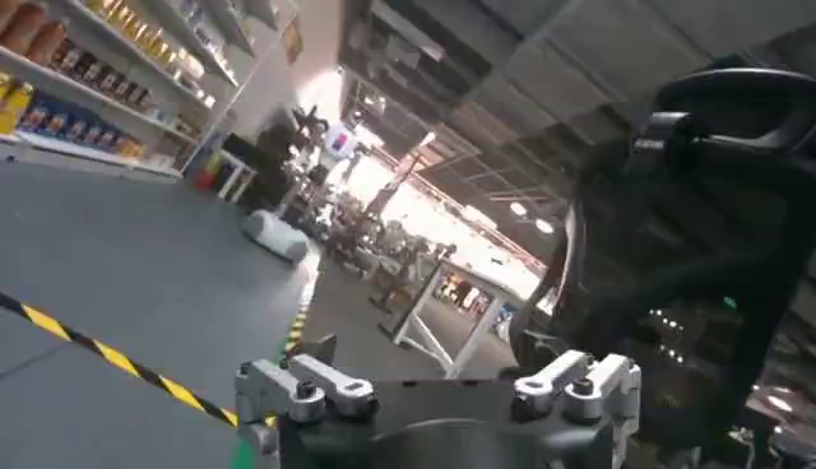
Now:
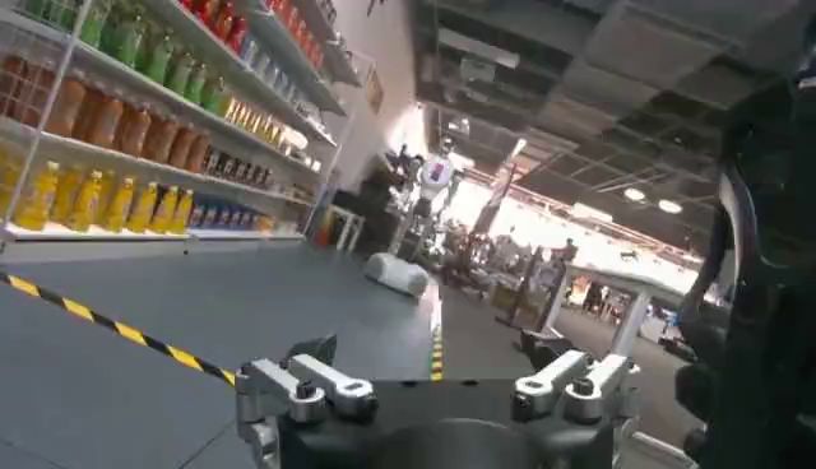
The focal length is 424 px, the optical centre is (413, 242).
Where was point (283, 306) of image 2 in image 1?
[132, 245]
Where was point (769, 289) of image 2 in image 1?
[579, 312]
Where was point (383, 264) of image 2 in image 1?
[264, 223]
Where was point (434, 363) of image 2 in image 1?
[292, 333]
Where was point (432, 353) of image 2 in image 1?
[294, 323]
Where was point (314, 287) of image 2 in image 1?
[177, 232]
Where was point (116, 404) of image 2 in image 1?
out of view
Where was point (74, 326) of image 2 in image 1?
out of view
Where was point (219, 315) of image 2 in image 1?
[41, 241]
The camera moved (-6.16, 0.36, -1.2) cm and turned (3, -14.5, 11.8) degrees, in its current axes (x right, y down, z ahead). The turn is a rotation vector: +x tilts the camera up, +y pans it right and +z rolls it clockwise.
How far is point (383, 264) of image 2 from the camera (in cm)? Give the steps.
In image 1: (264, 223)
Lens distortion: small
With the camera's turn undone = (264, 223) rotated by (-3, 14.5, -11.8) degrees = (378, 264)
Parallax in x = 378 - 383 = -5 px, too small to triangulate
Depth by eye ~ 391.6 cm
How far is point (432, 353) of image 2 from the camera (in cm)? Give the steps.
In image 1: (294, 323)
Lens distortion: small
With the camera's turn undone = (294, 323) rotated by (-3, 14.5, -11.8) degrees = (424, 355)
Parallax in x = 424 - 432 = -8 px, too small to triangulate
Depth by eye ~ 229.5 cm
